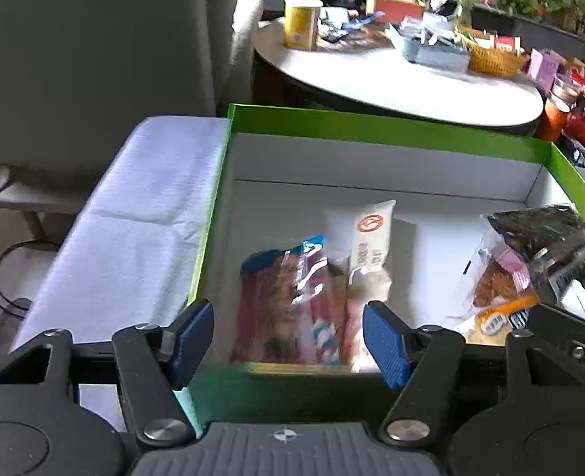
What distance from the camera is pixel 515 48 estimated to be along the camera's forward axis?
0.863m

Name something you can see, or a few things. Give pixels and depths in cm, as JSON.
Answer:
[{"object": "white packet", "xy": [363, 251], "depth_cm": 27.1}, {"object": "red packet", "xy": [286, 306], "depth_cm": 21.7}, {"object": "round white table", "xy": [396, 85], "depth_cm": 77.2}, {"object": "grey armchair", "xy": [64, 52], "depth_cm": 45.9}, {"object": "green-rimmed box", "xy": [396, 127], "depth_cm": 29.7}]

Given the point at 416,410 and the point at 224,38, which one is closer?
the point at 416,410

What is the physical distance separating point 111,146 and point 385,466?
29.64 inches

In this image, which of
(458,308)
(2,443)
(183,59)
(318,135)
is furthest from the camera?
(183,59)

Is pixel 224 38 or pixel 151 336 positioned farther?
pixel 224 38

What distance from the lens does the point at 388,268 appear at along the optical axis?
0.835ft

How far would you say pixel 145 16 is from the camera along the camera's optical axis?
419 mm

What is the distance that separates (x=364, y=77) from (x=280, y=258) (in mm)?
658

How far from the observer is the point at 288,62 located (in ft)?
2.702

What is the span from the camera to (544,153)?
309 millimetres

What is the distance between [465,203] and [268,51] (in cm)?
68.8

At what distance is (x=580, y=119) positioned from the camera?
84.3 centimetres

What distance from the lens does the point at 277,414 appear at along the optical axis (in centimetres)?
16.6

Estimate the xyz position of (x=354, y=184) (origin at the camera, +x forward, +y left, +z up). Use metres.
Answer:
(0.330, -0.050, 0.043)

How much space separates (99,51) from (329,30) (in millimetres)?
643

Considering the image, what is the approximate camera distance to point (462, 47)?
2.833 ft

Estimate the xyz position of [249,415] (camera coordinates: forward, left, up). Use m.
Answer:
(0.169, 0.018, -0.078)
